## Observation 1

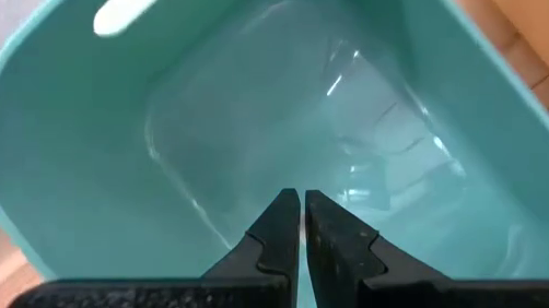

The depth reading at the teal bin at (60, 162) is 12 centimetres.
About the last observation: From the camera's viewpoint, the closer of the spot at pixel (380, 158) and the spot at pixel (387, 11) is the spot at pixel (387, 11).
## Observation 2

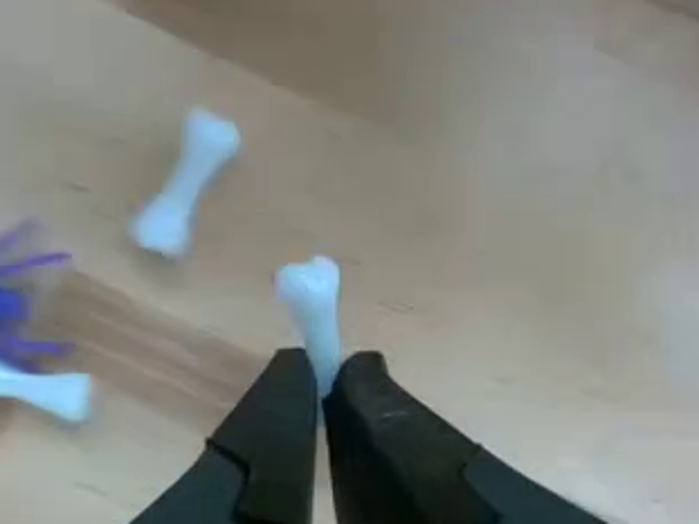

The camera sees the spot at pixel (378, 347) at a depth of 13 centimetres.
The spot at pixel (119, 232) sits 12 centimetres from the camera.
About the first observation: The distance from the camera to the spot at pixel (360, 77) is 16 centimetres.
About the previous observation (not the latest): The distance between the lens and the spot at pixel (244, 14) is 15 centimetres.
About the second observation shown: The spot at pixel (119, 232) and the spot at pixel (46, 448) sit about 5 centimetres from each other.
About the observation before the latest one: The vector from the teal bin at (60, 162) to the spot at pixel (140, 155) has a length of 4 centimetres.
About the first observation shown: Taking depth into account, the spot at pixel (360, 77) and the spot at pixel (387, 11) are 3 centimetres apart.
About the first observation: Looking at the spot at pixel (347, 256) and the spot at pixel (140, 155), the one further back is the spot at pixel (140, 155).
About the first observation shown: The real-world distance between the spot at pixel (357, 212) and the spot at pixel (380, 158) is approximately 3 centimetres.
